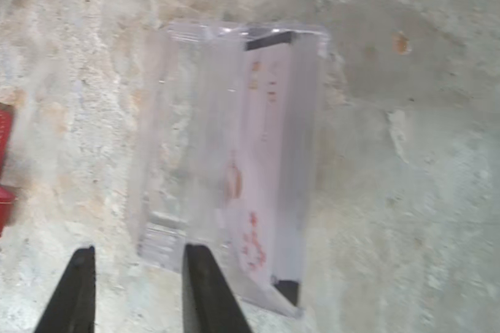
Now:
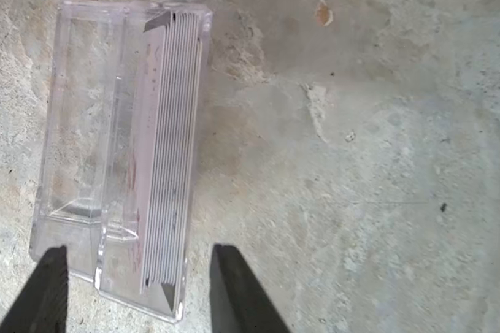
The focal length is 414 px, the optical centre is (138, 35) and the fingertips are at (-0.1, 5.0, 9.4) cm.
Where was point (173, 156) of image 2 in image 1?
[296, 164]
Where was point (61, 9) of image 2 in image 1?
[151, 30]
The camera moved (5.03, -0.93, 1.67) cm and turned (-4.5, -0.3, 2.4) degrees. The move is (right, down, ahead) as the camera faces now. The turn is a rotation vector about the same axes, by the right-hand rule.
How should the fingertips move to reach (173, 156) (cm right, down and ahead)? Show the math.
In image 1: (296, 164)
Lens distortion: small
Corrected for the turn = (296, 164) rotated by (4.5, 0.3, -2.4) degrees = (300, 123)
Shift in x = 300 - 173 = 127 px
Pixels from centre = 300 - 138 = 162 px
Depth = (focal length * move right - pixels from centre * move ahead) / shift = (414 * 5.03 - 162 * 1.67) / 127 = (2082.42 - 270.54) / 127 = 1811.88 / 127 = 14.3 cm
Right of the camera ≈ 1.2 cm
Down from the camera ≈ 3.9 cm
From the fingertips = (right, down, depth) - fingertips = (1.2, 3.9, 14.3) - (-0.1, 5.0, 9.4) = (1.3, -1.1, 4.9) cm
Between the fingers? no
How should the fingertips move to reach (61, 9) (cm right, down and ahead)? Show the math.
In image 1: (151, 30)
Lens distortion: small
Corrected for the turn = (151, 30) rotated by (4.5, 0.3, -2.4) degrees = (152, -3)
Shift in x = 152 - 61 = 91 px
Pixels from centre = 152 - 138 = 14 px
Depth = (focal length * move right - pixels from centre * move ahead) / shift = (414 * 5.03 - 14 * 1.67) / 91 = (2082.42 - 23.38) / 91 = 2059.04 / 91 = 22.6 cm
Right of the camera = (x - centre x) * depth / focal length = (61 - 138) * 22.6 / 414 = -4.2 cm
Down from the camera = (y - centre y) * depth / focal length = (9 - 35) * 22.6 / 414 = -1.4 cm
From the fingertips = (right, down, depth) - fingertips = (-4.2, -1.4, 22.6) - (-0.1, 5.0, 9.4) = (-4.1, -6.4, 13.2) cm
Between the fingers? no
